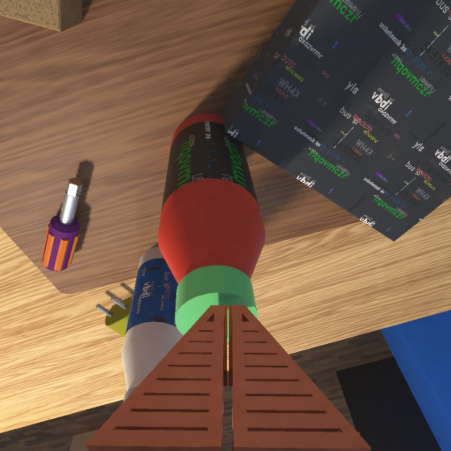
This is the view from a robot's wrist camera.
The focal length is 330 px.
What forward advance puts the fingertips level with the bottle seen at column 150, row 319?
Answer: 69 mm
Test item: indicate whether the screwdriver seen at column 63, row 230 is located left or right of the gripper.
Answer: left
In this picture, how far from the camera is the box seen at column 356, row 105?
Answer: 182 mm
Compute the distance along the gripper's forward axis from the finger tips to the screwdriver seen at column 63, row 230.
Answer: 119 mm
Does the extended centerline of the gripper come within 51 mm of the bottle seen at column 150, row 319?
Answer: no
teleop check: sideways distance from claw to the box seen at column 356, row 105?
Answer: 71 mm to the right
